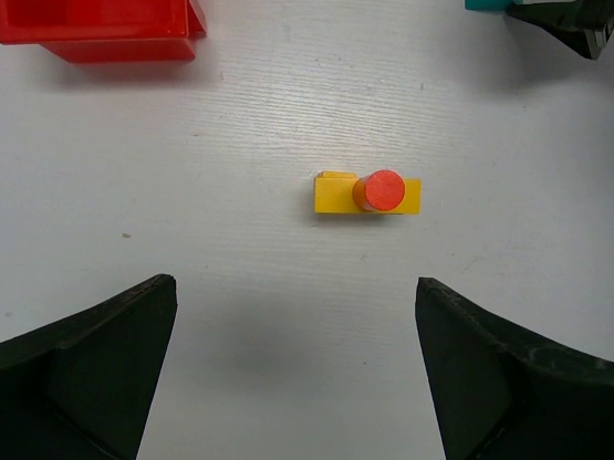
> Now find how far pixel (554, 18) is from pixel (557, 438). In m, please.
0.332m
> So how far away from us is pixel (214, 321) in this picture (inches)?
14.6in
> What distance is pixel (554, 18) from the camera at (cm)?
30.5cm
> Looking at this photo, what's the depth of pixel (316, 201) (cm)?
30.4cm
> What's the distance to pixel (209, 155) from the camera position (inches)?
14.2in
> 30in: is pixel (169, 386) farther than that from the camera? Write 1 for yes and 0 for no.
0
